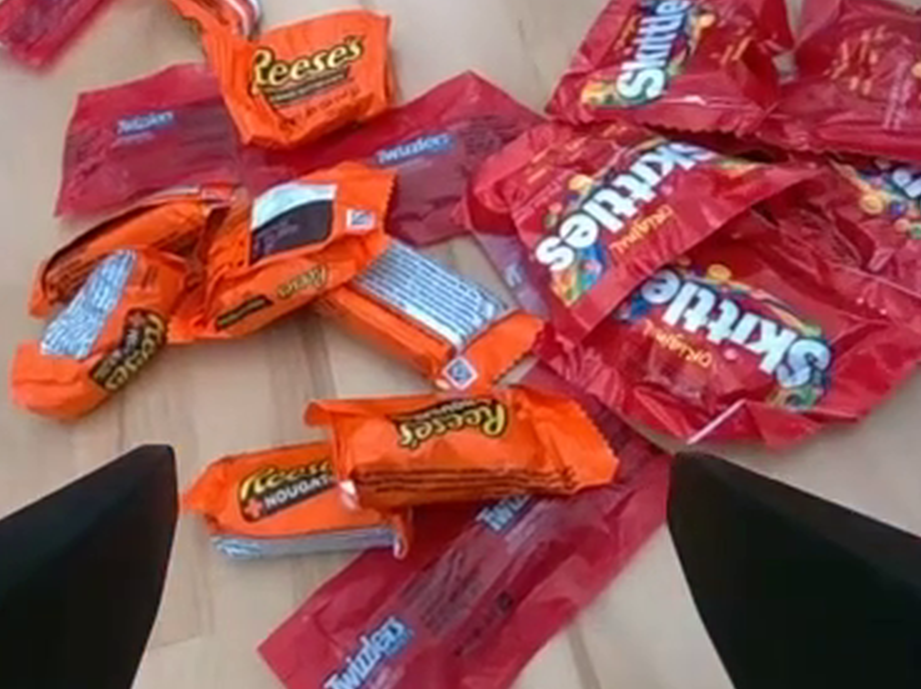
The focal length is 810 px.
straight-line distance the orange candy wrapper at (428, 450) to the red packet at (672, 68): 0.144 m
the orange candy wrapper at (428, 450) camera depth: 0.198 m
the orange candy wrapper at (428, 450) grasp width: 0.026 m
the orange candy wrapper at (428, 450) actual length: 0.071 m
